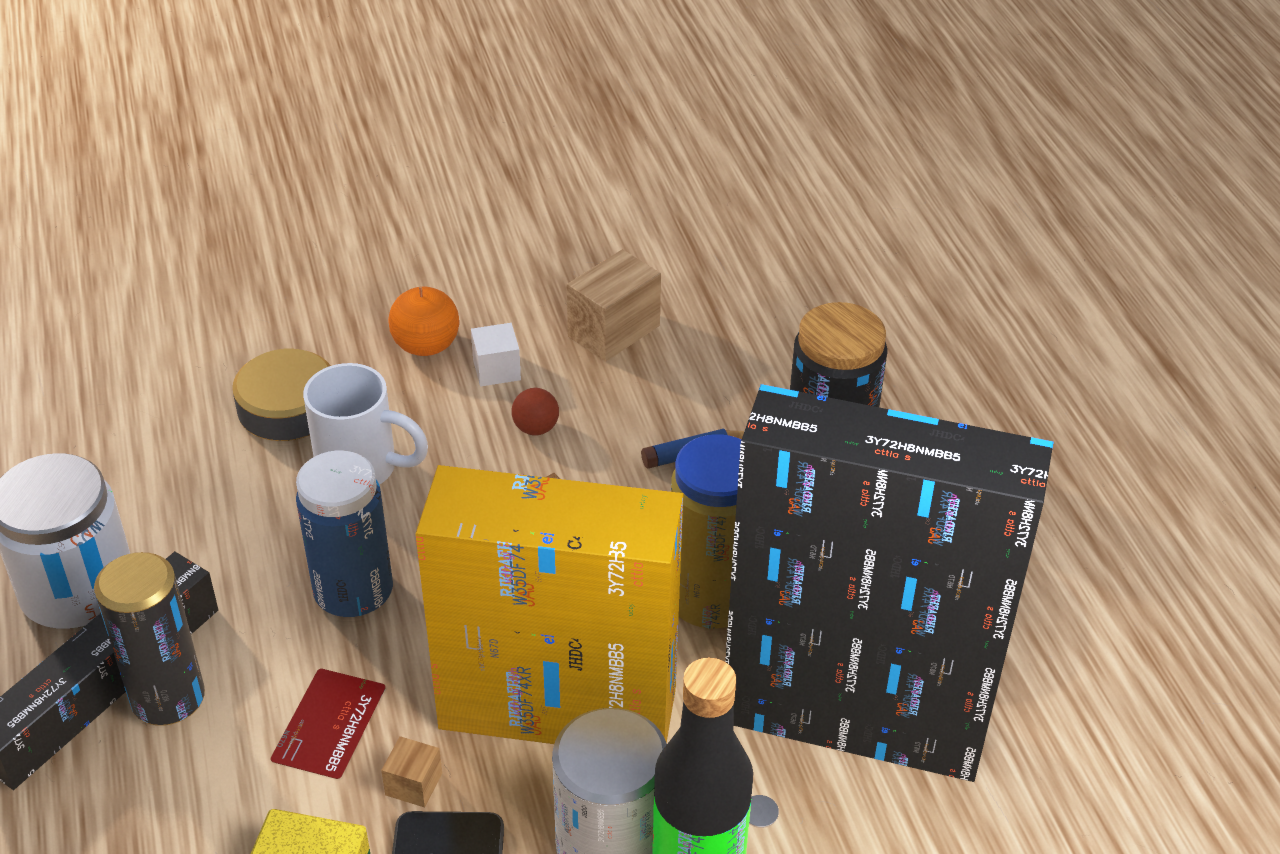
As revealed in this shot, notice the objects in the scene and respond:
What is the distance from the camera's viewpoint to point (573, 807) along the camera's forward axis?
43.46 inches

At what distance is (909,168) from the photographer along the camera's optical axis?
175.1cm

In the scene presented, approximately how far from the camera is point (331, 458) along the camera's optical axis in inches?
50.09

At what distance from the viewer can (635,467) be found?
144.7 cm

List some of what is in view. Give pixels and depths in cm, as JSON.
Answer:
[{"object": "can", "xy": [276, 393], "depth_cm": 145.5}, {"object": "ball", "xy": [535, 411], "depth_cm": 144.5}]

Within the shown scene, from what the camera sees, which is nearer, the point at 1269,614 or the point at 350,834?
the point at 350,834

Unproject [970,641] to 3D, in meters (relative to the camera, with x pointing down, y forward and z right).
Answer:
(0.138, 1.129, 0.213)

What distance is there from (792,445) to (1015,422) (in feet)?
1.59

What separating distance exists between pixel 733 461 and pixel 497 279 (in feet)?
1.49

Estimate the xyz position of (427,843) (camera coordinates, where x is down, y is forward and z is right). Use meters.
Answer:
(0.280, 1.179, -0.143)

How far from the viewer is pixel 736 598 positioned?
1164 millimetres

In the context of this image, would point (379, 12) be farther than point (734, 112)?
Yes

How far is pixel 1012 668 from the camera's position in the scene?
4.268 ft

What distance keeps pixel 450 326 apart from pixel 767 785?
0.51 metres

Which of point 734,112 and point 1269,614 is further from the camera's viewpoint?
point 734,112

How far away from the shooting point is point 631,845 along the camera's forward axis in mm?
1125

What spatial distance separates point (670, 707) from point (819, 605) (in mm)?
162

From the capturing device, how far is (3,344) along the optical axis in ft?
5.08
